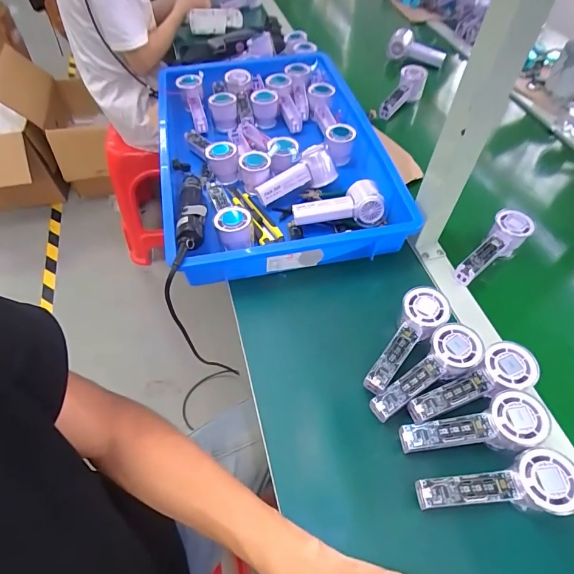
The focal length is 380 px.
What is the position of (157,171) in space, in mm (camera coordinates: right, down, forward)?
(-456, -407, 1335)

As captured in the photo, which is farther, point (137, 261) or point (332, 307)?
point (137, 261)

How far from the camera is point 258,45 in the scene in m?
0.939

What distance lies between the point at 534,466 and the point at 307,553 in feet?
0.777

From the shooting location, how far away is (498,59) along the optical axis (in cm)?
38.6

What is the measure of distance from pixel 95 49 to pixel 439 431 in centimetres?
125.8

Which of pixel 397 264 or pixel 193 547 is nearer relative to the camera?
pixel 193 547

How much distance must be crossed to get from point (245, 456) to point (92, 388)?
30.0 centimetres

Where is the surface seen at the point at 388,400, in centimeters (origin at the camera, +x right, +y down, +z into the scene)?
(11.7, 13.1, 43.8)

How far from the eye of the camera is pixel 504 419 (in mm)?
408

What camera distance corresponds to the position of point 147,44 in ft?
3.526

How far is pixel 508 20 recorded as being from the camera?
1.173 ft

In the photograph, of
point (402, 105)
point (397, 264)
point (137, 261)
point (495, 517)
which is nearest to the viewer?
point (495, 517)

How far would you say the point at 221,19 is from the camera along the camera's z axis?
117.4 cm

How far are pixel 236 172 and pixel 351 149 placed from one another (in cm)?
22.0

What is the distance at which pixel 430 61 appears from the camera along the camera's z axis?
1006mm

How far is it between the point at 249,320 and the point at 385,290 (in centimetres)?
22.4

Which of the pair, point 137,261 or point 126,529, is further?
point 137,261

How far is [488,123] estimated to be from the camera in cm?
45.2

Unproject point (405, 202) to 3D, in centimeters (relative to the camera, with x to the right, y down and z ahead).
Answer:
(18.2, -13.1, 58.5)

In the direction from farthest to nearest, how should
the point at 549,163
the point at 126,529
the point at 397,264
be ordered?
the point at 549,163 > the point at 397,264 > the point at 126,529

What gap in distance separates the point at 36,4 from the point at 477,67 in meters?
2.554

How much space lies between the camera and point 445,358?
44.9cm
